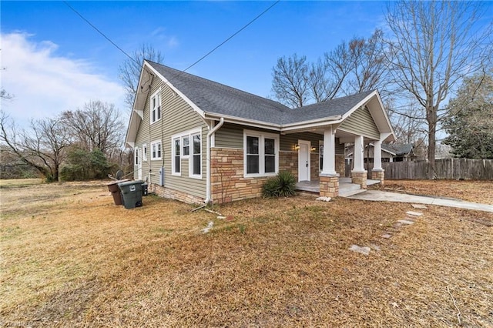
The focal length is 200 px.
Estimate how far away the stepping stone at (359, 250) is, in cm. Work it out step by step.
Edge pixels: (349, 247), (370, 252)
True span ≈ 34.2 cm
Span in pixels = √((370 − 349)² + (252 − 247)²) = 22 px
Depth = focal length × true span / span in pixels = 200 × 34.2 / 22 = 310.9 cm
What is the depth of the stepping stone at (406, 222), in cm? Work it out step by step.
Edge pixels: (397, 220), (413, 223)
True span ≈ 34.9 cm
Span in pixels = √((413 − 397)² + (223 − 220)²) = 16 px
Depth = focal length × true span / span in pixels = 200 × 34.9 / 16 = 436.2 cm
